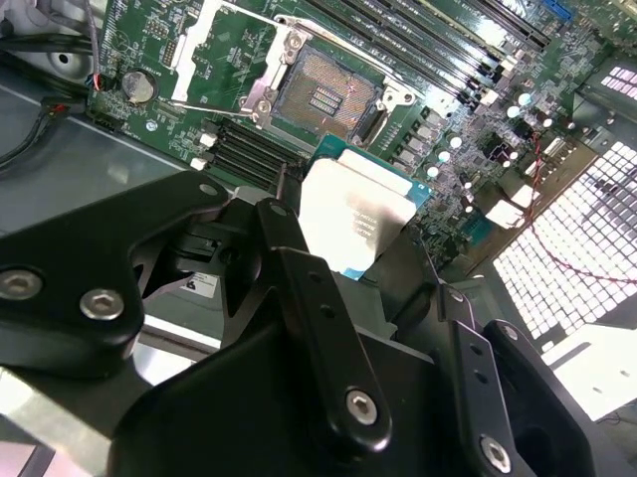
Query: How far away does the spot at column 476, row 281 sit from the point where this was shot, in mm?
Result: approx. 293 millimeters
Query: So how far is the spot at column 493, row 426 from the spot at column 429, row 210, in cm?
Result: approx. 25.5 centimeters
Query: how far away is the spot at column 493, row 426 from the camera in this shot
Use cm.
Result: approx. 7.4 centimeters
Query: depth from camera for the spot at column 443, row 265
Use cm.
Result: approx. 33.6 centimeters
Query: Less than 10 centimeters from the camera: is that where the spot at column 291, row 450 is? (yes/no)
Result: yes
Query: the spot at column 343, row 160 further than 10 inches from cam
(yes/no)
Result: no
